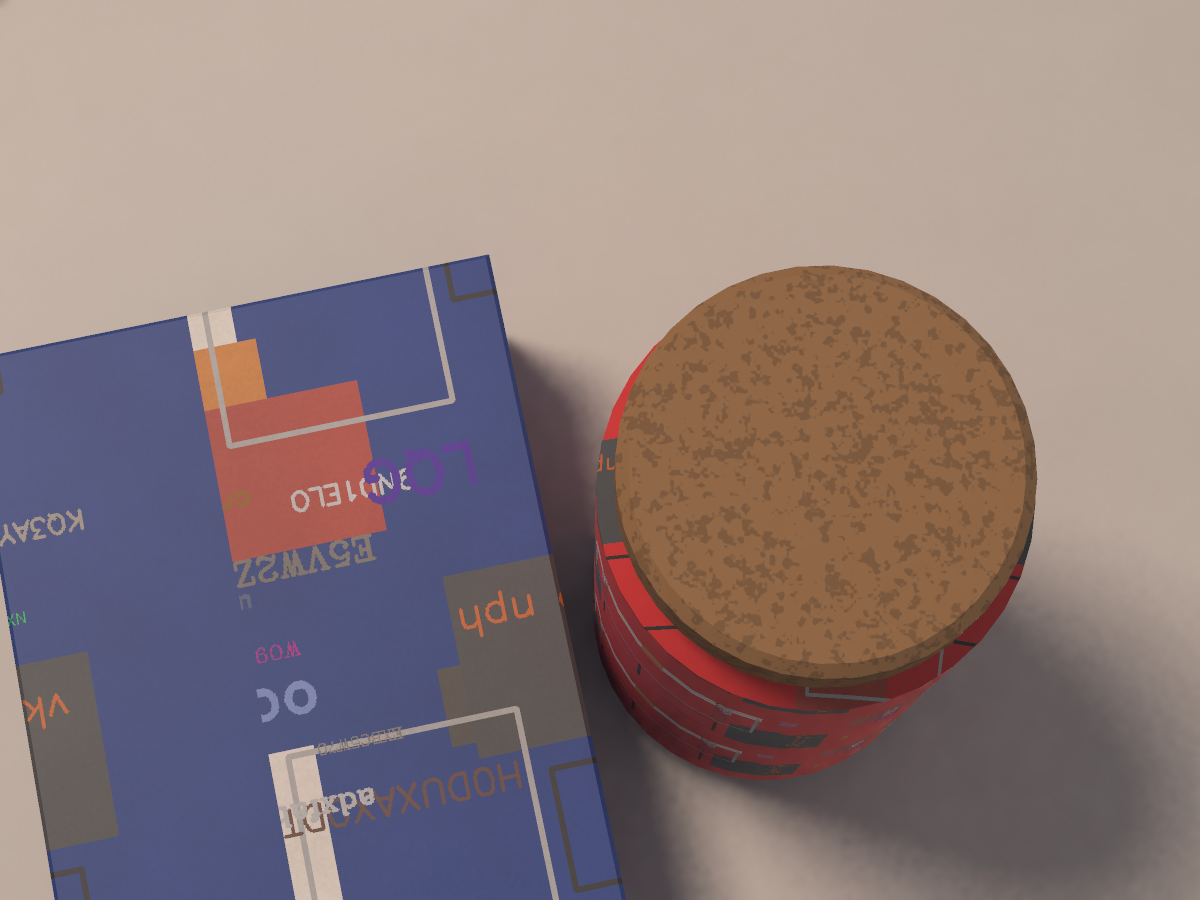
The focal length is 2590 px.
**Report the depth value at the spot at [309, 334]. Use a full sentence.**
The distance from the camera to the spot at [309, 334] is 19.3 inches.

**the jar seen at [805, 517] or the spot at [58, 307] nearer to camera
Use a full sentence.**
When the jar seen at [805, 517] and the spot at [58, 307] are compared by distance to the camera, the closer is the jar seen at [805, 517].

**How much distance separates the camera from the spot at [873, 51]? Use a full sentence.**
Relative to the camera, the spot at [873, 51] sits at a depth of 22.3 inches.

**Camera distance of the spot at [600, 597]? Use a full sentence.**
Seen from the camera, the spot at [600, 597] lies at a depth of 18.3 inches.

